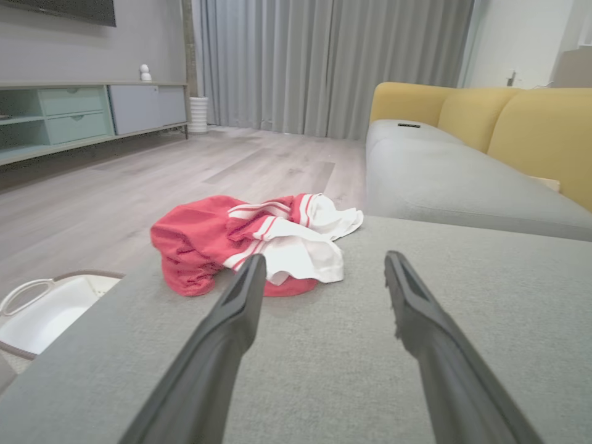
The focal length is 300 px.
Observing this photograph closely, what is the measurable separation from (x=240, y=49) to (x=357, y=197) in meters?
2.92

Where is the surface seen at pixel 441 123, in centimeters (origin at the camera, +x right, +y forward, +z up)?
(129.0, 259.7, 87.9)

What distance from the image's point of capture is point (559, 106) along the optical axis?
102.4 centimetres

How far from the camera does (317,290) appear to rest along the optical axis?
0.32 metres

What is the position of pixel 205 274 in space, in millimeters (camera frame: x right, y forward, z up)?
(-96, 328, -56)

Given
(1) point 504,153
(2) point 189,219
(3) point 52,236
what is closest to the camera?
(2) point 189,219

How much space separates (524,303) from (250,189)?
1.63m

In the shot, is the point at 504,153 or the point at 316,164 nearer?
the point at 504,153

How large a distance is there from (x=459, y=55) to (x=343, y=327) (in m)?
4.05

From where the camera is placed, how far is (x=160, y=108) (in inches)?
102.65

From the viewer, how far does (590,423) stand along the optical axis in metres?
0.19

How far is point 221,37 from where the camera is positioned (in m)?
3.73

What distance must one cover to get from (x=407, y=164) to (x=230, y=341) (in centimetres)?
103.0

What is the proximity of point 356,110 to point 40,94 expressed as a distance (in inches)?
119.79

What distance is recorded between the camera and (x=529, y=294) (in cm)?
31.1

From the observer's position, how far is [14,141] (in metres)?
1.68

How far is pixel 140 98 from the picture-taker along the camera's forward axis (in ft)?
7.75

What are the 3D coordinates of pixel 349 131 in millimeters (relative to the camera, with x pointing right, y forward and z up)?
(687, 3868, 1160)

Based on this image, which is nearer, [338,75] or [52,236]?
[52,236]

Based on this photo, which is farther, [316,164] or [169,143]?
[169,143]

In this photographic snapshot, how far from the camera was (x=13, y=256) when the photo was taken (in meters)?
1.09

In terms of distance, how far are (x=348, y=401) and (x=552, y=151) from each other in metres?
1.27

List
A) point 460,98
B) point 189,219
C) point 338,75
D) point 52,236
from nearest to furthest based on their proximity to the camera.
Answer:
point 189,219 → point 52,236 → point 460,98 → point 338,75
